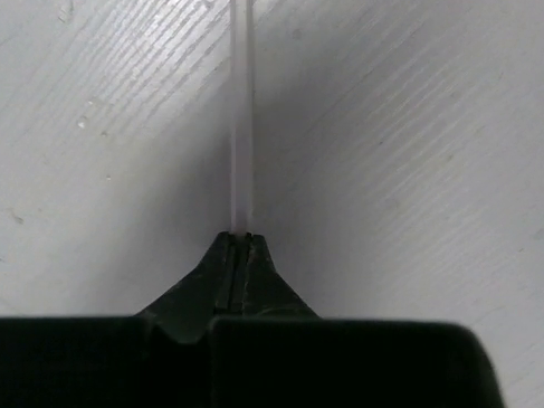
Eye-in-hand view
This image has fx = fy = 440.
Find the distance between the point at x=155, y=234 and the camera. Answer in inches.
5.7 inches
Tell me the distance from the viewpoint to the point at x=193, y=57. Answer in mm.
125 millimetres
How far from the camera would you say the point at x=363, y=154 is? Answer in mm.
139 millimetres
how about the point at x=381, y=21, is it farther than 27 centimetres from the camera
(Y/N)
N
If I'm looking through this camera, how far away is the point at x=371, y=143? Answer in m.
0.138 metres
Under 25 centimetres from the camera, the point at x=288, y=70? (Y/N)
Y
